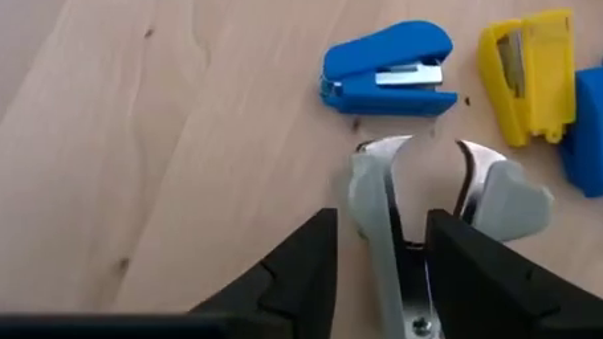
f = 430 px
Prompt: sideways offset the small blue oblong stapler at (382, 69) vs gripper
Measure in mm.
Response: left 1 mm

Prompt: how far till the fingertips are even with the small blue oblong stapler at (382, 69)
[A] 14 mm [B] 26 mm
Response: B

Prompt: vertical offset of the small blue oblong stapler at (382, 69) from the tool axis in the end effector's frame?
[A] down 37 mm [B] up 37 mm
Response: B

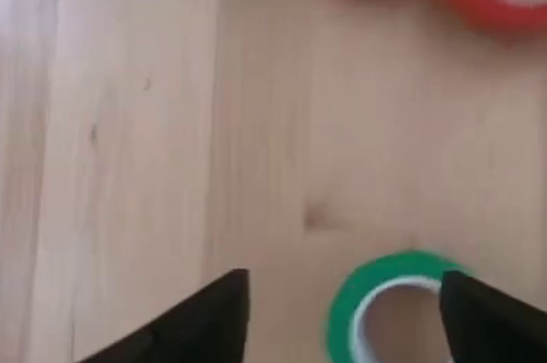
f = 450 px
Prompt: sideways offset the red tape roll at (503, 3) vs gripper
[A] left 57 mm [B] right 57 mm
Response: B

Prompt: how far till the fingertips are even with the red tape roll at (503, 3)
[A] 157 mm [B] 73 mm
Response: B

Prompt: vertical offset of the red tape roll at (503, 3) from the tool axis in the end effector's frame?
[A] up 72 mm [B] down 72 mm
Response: A

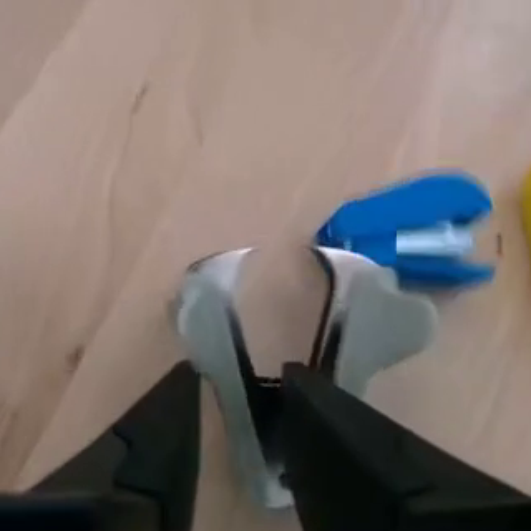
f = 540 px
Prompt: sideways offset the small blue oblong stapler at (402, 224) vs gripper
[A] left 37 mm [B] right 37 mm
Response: B

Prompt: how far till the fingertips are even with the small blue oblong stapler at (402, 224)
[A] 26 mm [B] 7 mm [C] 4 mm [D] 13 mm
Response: A

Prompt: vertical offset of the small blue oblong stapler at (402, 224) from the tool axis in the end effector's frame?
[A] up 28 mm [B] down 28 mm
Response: A

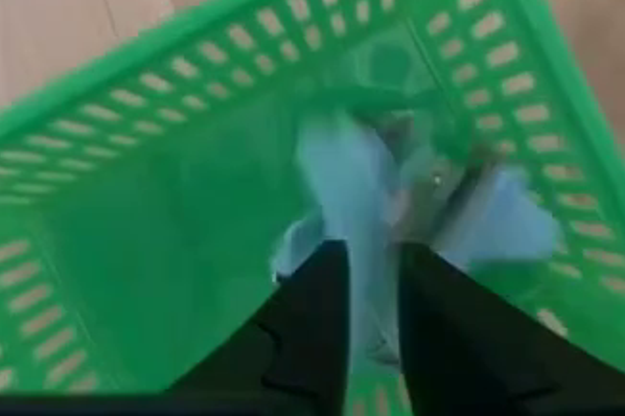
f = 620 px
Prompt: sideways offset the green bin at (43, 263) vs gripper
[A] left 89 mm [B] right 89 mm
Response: A

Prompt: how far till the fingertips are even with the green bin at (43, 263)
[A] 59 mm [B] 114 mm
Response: A

